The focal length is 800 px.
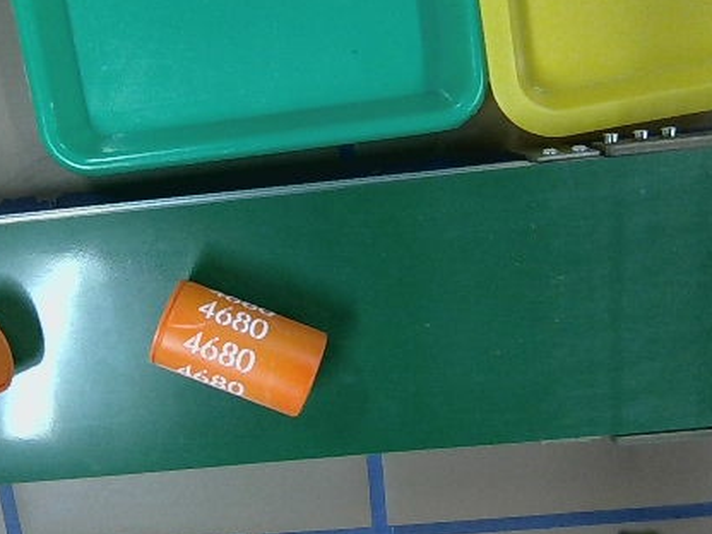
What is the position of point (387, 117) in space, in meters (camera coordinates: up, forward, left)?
(0.083, 0.443, -0.017)

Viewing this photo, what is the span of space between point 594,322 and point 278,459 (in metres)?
0.185

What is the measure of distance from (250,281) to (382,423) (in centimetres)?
10.6

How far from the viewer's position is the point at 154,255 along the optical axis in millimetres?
413

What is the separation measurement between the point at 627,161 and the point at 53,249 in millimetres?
297

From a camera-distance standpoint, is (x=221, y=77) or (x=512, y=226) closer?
(x=512, y=226)

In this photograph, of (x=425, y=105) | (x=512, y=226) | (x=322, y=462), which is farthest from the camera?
(x=322, y=462)

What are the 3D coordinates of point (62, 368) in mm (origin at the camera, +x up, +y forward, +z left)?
(-56, 427, 160)

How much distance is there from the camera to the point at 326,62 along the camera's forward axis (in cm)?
45.5

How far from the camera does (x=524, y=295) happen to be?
0.419m

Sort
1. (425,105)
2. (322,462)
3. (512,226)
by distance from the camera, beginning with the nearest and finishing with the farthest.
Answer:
(512,226) → (425,105) → (322,462)

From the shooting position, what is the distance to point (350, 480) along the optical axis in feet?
1.698

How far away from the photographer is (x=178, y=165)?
0.464 m

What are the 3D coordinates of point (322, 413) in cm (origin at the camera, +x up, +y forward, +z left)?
(-8.0, 43.4, 1.8)

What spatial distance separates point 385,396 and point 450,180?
0.121 meters

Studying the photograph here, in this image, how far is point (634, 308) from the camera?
0.422 meters

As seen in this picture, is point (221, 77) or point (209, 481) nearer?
point (221, 77)

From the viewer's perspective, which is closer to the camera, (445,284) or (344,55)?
(445,284)

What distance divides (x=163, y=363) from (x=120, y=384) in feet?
0.143

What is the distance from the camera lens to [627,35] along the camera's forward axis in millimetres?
455

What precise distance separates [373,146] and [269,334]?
0.136 meters

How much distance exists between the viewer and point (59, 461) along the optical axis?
43.9 centimetres

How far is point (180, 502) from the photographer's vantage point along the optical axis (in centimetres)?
52.0
